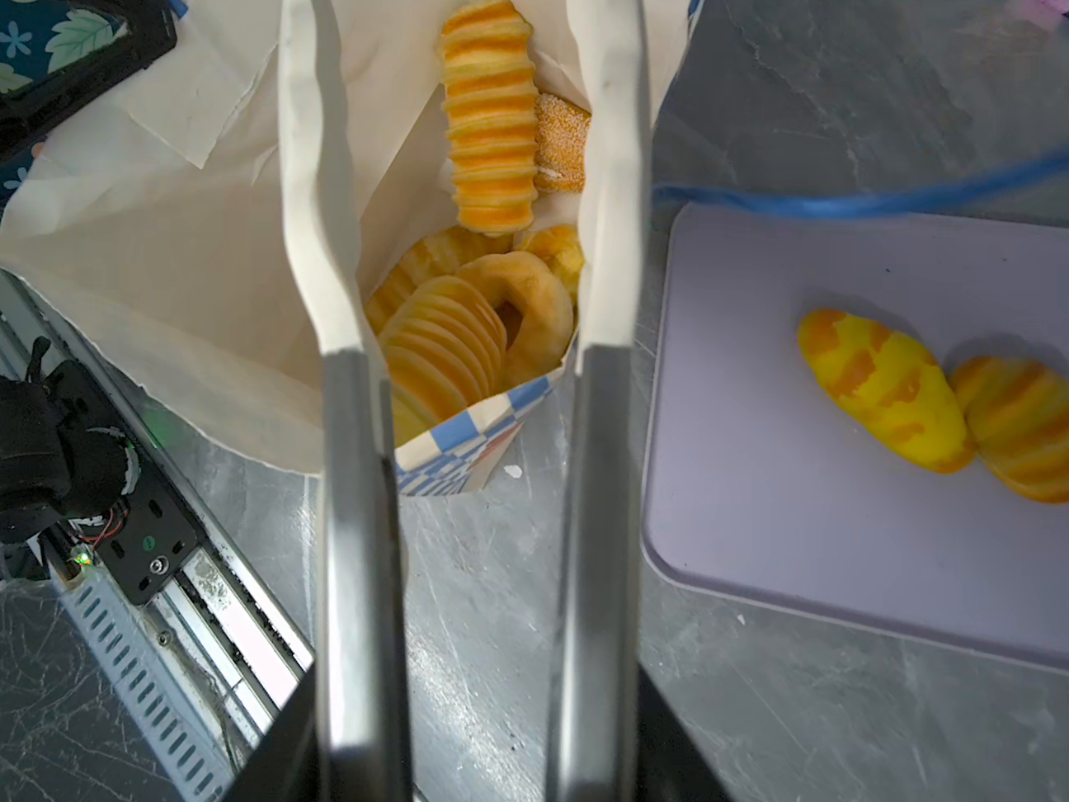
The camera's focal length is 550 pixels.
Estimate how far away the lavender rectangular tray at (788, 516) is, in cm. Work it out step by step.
Physical span ≈ 27.6 cm
Edges: (930, 639), (973, 219)
Apparent span = √((973 - 930)² + (639 - 219)²) = 422 px
Distance from the camera = focal length × physical span / apparent span = 550 × 27.6 / 422 = 36.0 cm
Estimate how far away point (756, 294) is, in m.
0.414
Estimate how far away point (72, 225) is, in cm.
20.3
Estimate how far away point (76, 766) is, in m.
0.405
